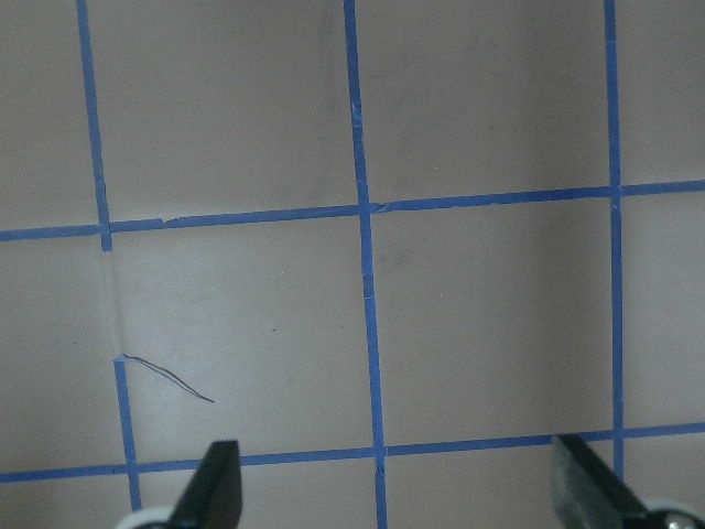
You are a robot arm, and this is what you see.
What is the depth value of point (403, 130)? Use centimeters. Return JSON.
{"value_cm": 47.5}
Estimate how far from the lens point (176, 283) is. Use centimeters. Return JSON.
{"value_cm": 48.8}
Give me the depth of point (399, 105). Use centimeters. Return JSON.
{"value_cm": 47.3}
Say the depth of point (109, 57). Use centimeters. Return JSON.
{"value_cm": 46.6}
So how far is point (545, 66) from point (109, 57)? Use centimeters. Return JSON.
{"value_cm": 39.9}
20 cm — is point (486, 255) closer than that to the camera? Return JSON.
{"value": false}
